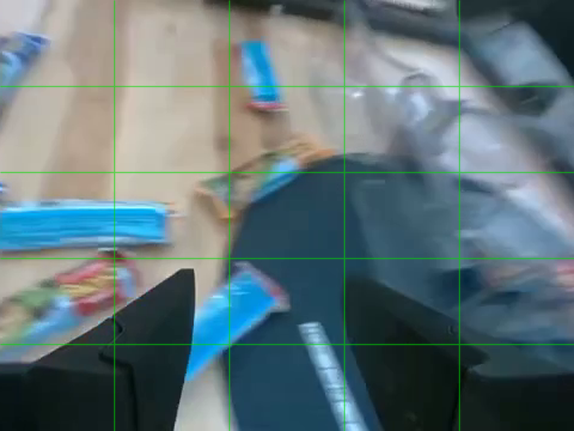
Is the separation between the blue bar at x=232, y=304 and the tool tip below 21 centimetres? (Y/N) Y
